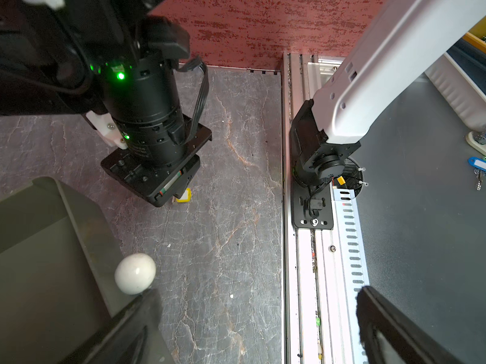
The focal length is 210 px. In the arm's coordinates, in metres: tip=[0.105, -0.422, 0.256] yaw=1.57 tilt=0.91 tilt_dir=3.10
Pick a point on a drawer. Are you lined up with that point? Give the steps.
Drawer: at (77, 221)
Where the gripper would land if lowered vertically: (249, 287)
Gap right in the picture ≈ -0.132 m
Gap up in the picture ≈ 0.045 m
Picture right, in the arm's axes = (cos(yaw), sin(yaw)) = (cos(1.57), sin(1.57)) = (0.001, 1.000)
Picture up, in the arm's axes = (-sin(yaw), cos(yaw)) = (-1.000, 0.001)
Move = gap right * picture right + gap up * picture up = -0.132 * (0.001, 1.000) + 0.045 * (-1.000, 0.001) = (-0.045, -0.132) m
Goal = tip + move = (0.105, -0.422) + (-0.045, -0.132) = (0.060, -0.554) m
Distance to move = sqrt((-0.045)^2 + (-0.132)^2) = 0.139 m
Lined up (within 0.02 m)? 0.139 >= 0.02, so no
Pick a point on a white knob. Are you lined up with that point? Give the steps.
White knob: at (135, 273)
Where the gripper would land if lowered vertically: (249, 287)
Gap right in the picture ≈ -0.089 m
Gap up in the picture ≈ 0.012 m
Picture right, in the arm's axes = (cos(yaw), sin(yaw)) = (cos(1.57), sin(1.57)) = (0.001, 1.000)
Picture up, in the arm's axes = (-sin(yaw), cos(yaw)) = (-1.000, 0.001)
Move = gap right * picture right + gap up * picture up = -0.089 * (0.001, 1.000) + 0.012 * (-1.000, 0.001) = (-0.012, -0.089) m
Goal = tip + move = (0.105, -0.422) + (-0.012, -0.089) = (0.093, -0.511) m
Distance to move = sqrt((-0.012)^2 + (-0.089)^2) = 0.090 m
Lined up (within 0.02 m)? 0.090 >= 0.02, so no
